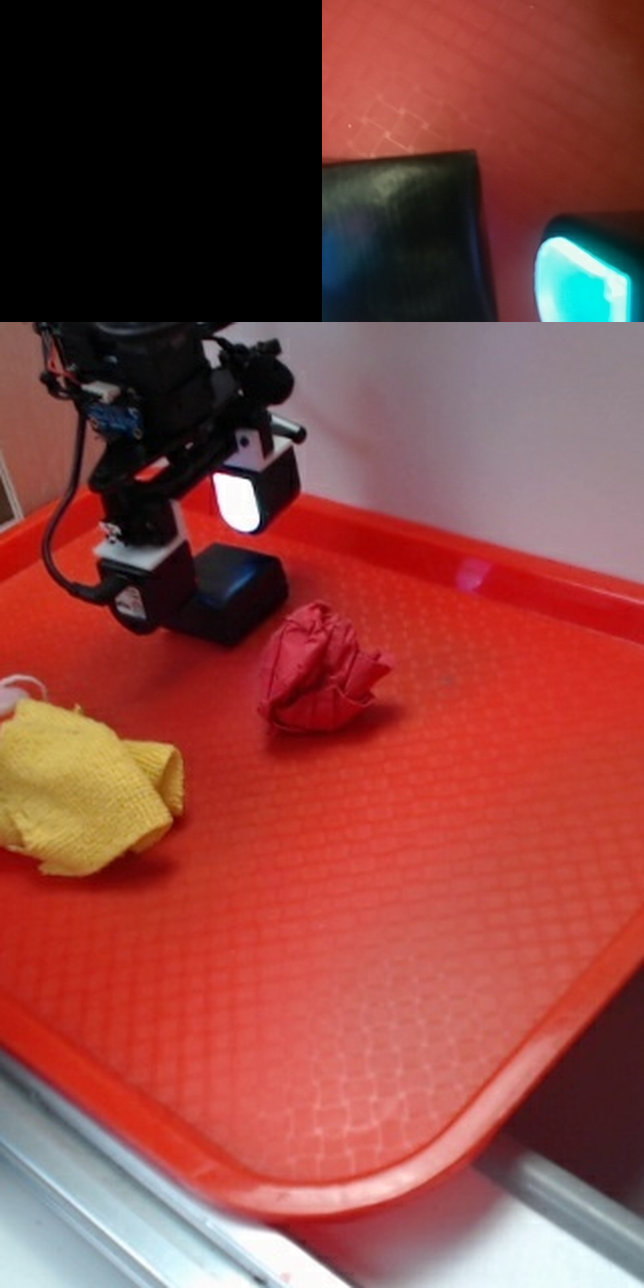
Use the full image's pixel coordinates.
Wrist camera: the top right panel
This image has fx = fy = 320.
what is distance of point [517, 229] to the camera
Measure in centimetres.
9.9

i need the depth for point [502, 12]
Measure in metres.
0.099

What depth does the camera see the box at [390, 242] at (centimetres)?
7.6

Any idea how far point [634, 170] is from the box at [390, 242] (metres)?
0.075

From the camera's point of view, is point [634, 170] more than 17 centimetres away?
No.

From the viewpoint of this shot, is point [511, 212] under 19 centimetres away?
Yes.

